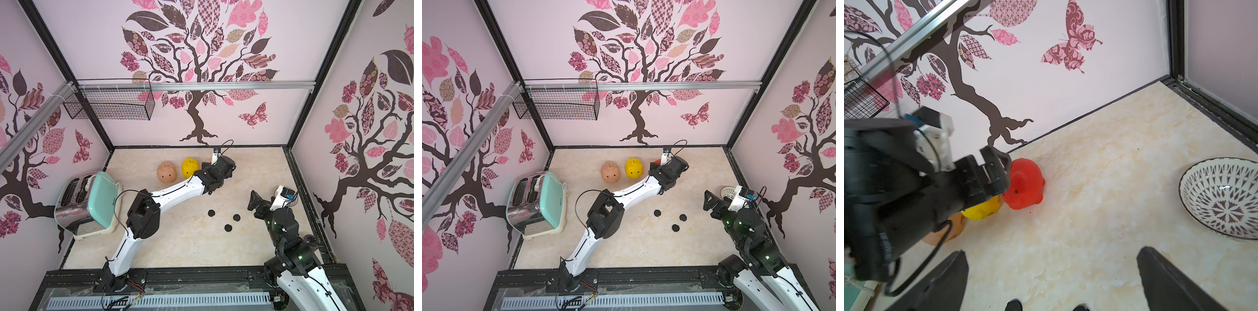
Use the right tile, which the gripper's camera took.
Relative to the jaws, the side-to-side position of the patterned white bowl near (1239, 197) is 0.276 metres right.
As far as I can tell, the patterned white bowl near (1239, 197) is 0.271 metres from the camera.
